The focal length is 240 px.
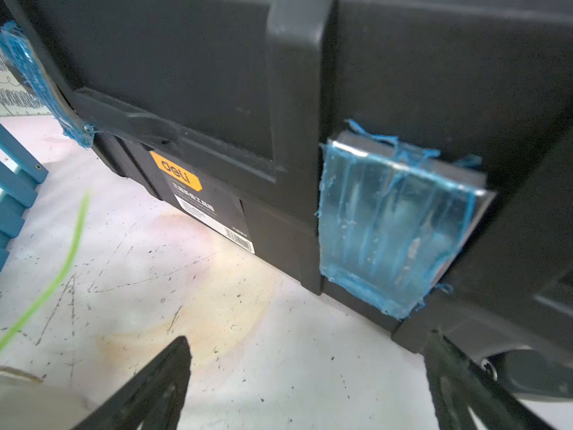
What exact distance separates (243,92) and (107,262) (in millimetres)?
209

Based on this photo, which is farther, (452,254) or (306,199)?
(306,199)

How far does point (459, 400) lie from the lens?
0.070 meters

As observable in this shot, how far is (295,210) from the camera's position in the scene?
0.336ft

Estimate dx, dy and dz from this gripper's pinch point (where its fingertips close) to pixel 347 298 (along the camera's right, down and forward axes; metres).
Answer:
(0.034, 0.004, 0.065)

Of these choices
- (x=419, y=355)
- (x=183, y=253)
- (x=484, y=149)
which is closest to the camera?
(x=484, y=149)

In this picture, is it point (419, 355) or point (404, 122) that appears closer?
point (404, 122)

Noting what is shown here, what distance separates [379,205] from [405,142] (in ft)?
0.061

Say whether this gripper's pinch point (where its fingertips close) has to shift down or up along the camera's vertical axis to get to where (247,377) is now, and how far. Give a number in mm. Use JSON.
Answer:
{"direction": "down", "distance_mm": 48}

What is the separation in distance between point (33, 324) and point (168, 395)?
18.3cm

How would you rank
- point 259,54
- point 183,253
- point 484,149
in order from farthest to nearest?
point 183,253 → point 259,54 → point 484,149

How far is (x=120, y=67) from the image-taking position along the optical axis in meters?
0.133

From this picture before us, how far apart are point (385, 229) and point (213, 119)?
8.8 cm

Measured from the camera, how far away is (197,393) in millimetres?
156

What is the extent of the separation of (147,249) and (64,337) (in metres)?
0.075

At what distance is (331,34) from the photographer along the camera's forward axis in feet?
0.192

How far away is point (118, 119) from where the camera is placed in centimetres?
15.6

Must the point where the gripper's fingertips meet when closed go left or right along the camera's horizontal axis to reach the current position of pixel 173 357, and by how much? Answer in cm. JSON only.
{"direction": "left", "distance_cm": 4.7}

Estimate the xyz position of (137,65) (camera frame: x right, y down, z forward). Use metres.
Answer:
(-0.073, -0.069, 0.122)

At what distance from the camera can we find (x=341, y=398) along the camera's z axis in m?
0.145

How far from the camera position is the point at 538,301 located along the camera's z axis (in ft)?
0.203

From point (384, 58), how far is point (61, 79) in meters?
0.203

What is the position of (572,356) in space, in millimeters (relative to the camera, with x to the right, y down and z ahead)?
(86, 40, 66)

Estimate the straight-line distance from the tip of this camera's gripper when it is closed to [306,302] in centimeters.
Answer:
8.8

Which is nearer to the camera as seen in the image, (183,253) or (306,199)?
(306,199)

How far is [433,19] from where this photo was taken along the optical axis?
0.160 ft

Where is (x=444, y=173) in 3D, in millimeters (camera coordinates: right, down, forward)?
(41, -10, 59)
